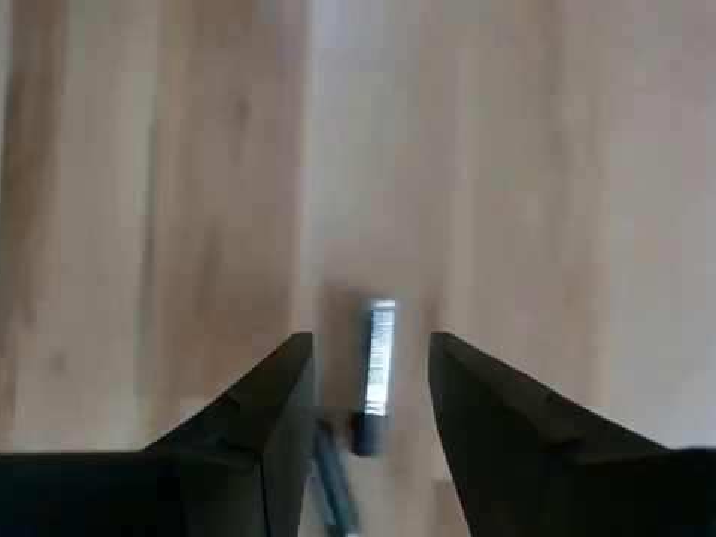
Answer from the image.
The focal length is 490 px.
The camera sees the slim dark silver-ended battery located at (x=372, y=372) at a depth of 0.138 m.
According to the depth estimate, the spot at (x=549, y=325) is 0.140 m from the camera.
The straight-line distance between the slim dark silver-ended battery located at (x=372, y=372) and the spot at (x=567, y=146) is 0.085 m.
